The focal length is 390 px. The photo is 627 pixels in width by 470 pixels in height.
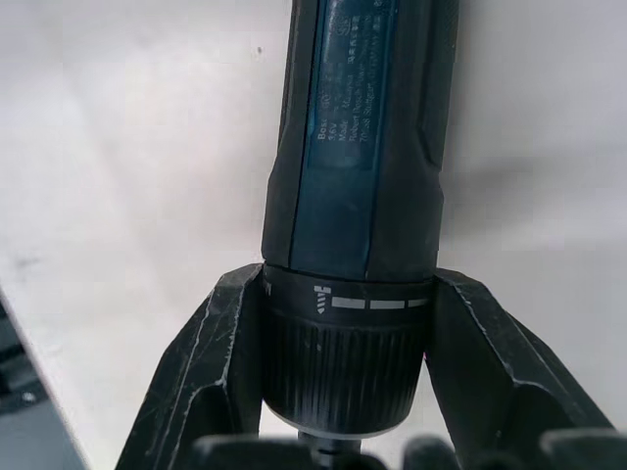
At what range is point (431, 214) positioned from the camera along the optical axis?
0.253 feet

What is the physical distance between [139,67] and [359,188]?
78mm

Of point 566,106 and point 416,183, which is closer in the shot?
point 416,183

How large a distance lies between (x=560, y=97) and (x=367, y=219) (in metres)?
0.07

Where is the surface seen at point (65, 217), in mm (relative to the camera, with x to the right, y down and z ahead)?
(-77, -5, 117)

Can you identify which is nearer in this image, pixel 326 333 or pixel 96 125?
pixel 326 333

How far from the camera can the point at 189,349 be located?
0.208ft

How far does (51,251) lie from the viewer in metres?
0.12

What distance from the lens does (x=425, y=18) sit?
72 mm

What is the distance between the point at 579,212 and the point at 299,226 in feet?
0.25

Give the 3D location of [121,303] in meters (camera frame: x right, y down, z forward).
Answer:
(-0.061, 0.022, 0.119)

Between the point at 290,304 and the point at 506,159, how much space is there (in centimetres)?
6.7

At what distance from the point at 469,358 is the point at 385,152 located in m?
0.04

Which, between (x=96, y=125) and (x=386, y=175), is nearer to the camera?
(x=386, y=175)

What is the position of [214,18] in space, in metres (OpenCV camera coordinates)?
(-0.028, -0.059, 0.103)

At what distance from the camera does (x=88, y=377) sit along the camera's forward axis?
0.404 feet

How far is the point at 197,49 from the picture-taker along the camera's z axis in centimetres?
10.5

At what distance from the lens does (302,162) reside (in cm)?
7.4

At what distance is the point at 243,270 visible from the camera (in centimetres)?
8.6

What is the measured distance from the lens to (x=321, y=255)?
0.07m

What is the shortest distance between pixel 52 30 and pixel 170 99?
0.04 metres
